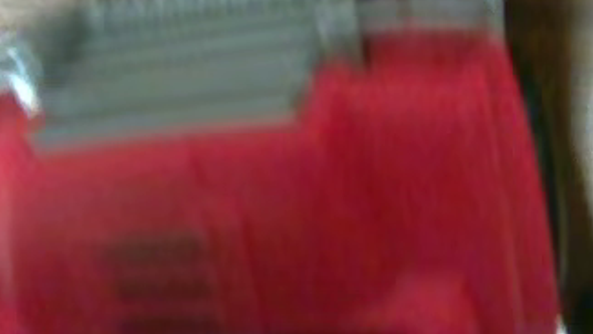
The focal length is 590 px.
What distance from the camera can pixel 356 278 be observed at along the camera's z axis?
0.208 ft

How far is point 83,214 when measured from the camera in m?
0.062

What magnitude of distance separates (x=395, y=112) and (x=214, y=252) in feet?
0.078

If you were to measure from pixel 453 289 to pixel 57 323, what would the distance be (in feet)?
0.141

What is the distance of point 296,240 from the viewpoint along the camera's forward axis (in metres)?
0.062

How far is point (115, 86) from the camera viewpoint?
69 millimetres

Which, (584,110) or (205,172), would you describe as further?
(584,110)

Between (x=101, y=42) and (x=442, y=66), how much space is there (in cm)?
4.4

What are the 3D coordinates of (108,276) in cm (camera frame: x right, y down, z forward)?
(-2.0, 1.2, 6.3)

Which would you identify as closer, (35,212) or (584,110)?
(35,212)

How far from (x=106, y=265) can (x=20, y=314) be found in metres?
0.011

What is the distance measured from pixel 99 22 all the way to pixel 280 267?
0.043 m

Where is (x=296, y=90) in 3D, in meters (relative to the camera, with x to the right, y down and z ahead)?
(0.000, -0.008, 0.063)

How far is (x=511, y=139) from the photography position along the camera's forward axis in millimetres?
66

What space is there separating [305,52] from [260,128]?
0.48 inches

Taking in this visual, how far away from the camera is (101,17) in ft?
0.262

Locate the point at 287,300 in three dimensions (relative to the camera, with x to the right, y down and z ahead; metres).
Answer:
(-0.001, 0.014, 0.063)

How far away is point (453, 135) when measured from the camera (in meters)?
0.062

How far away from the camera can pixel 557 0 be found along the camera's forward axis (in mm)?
75

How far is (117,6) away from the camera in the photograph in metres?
0.079
